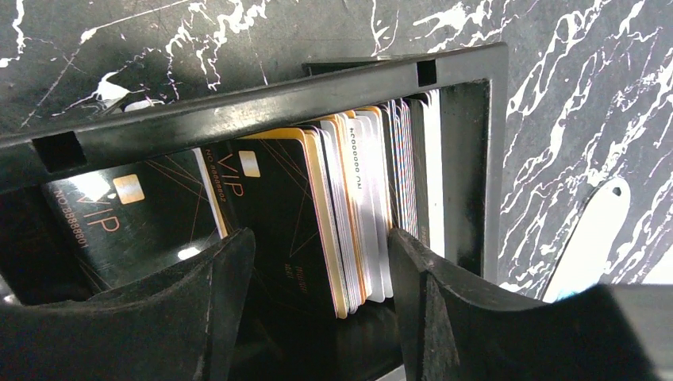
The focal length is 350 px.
Query: Is the black box at column 469, row 159 nearer to the camera than pixel column 630, row 102, or the other way round?
Result: the black box at column 469, row 159
Query: Is pixel column 631, row 146 nearer to the camera than the cards at column 317, row 206, or the other way round?
Result: the cards at column 317, row 206
Query: Is pixel column 270, row 56 nearer to the camera than pixel column 653, row 21, or the other way round?
Result: pixel column 270, row 56
Query: Is pixel column 324, row 143 nearer to the camera than pixel column 201, row 215, or the other way round?
Result: pixel column 324, row 143
Query: In three-dimensional space, how far apart are the black box at column 469, row 159 and the cards at column 317, row 206? Round it.
Result: 6 cm
